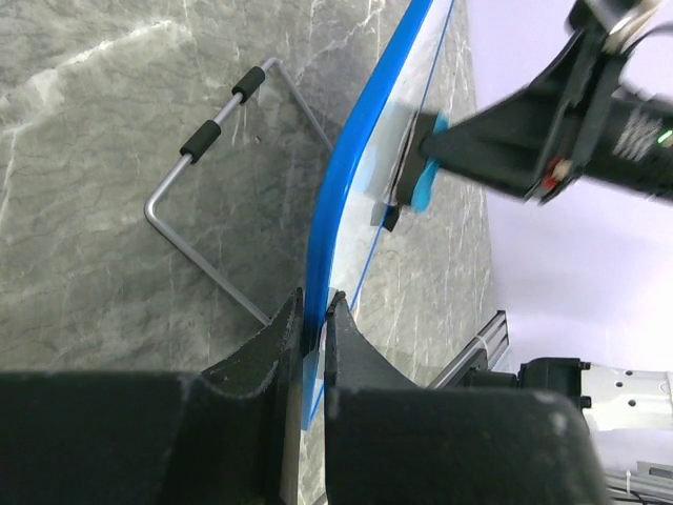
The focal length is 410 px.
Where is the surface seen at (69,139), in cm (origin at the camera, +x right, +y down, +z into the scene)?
(-11.2, -4.9, 17.2)

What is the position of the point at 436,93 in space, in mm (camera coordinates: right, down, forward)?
(140, -223, 563)

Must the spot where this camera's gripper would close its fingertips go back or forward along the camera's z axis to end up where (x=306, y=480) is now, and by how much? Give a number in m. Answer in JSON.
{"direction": "back", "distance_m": 0.058}

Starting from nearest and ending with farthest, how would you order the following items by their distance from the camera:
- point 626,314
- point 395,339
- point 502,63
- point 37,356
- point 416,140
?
point 37,356, point 416,140, point 395,339, point 626,314, point 502,63

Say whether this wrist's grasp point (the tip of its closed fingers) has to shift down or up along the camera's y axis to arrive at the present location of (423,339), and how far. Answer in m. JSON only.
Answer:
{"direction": "down", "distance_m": 0.078}

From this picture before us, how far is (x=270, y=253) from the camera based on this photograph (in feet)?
0.885

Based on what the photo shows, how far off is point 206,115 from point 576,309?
74.3cm

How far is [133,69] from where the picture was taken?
0.647 ft

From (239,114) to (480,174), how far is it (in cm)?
16.3

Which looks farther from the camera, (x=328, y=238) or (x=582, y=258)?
(x=582, y=258)

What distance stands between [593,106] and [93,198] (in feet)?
0.918

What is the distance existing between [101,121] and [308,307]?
137 mm

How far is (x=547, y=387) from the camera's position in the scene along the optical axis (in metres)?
0.481

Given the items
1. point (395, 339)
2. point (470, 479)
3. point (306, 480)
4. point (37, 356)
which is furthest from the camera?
point (395, 339)

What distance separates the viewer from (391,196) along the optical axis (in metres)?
0.305

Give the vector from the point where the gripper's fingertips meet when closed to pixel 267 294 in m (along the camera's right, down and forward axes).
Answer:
(-0.037, 0.007, 0.115)

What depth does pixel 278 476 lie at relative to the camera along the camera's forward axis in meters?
0.066

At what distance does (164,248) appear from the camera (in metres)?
0.206

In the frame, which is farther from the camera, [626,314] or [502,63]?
[502,63]

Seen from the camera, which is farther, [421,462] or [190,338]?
[190,338]

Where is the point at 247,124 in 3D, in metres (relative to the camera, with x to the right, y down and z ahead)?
(-0.055, -0.082, 0.259)

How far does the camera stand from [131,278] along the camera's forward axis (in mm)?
191

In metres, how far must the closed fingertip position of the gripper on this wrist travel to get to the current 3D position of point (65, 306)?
0.106

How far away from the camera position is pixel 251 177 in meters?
0.259

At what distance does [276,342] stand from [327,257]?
0.087 ft

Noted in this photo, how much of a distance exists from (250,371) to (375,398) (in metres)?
0.052

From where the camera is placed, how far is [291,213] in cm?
29.0
